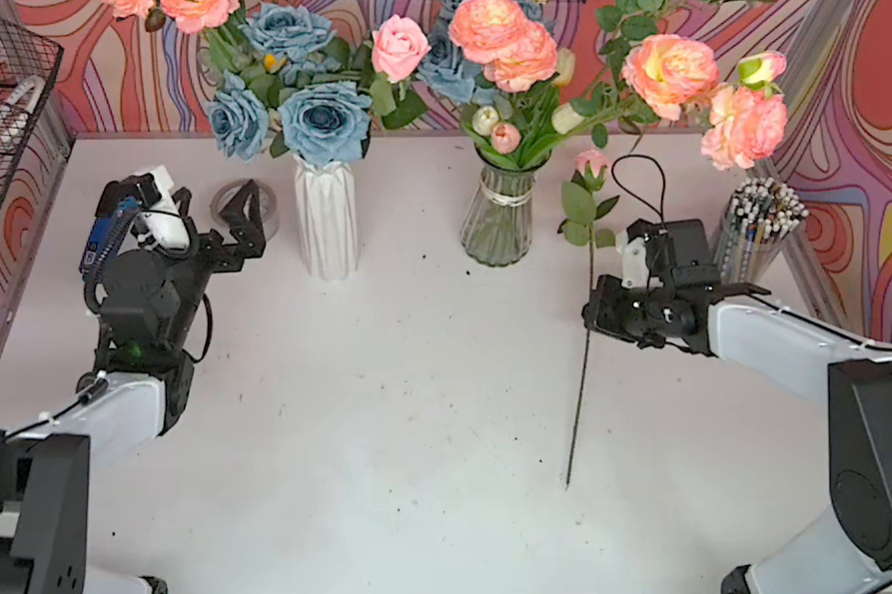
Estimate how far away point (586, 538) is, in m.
0.826
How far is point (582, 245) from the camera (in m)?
1.007
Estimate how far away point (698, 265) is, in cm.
76.0
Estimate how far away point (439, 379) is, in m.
0.951
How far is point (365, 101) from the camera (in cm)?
74.5
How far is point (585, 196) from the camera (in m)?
1.031
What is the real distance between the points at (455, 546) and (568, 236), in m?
0.428
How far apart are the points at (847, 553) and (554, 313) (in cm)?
50.9
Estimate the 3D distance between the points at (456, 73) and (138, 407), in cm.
45.7
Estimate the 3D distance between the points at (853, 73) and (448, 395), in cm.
74.2
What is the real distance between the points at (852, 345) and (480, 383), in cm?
47.5
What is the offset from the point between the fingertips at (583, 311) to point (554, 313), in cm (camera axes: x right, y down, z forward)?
-2.6, 1.0, 5.2
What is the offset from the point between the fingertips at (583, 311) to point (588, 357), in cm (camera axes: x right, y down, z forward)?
-0.3, 5.3, -3.5
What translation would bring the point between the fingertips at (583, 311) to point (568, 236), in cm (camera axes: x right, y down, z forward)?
-0.8, -9.8, 4.8
